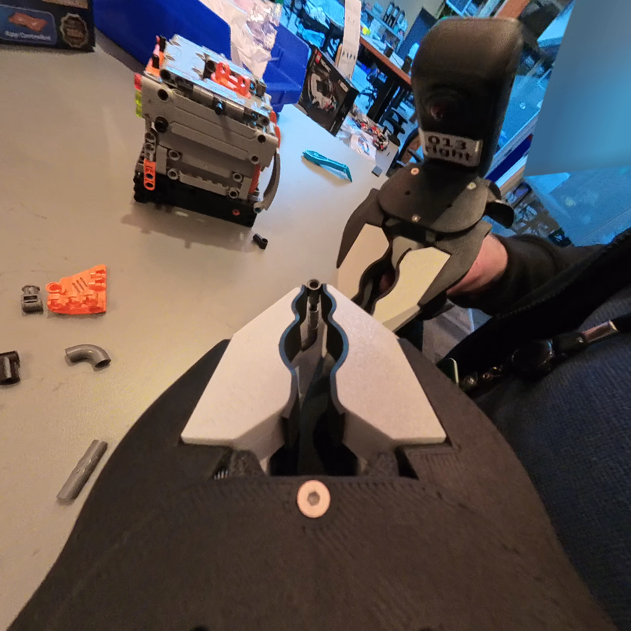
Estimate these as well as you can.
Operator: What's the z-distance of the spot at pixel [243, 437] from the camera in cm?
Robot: 6 cm
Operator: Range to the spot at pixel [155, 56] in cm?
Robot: 17 cm
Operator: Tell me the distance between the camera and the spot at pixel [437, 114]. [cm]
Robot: 14 cm
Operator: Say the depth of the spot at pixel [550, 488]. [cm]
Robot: 14 cm
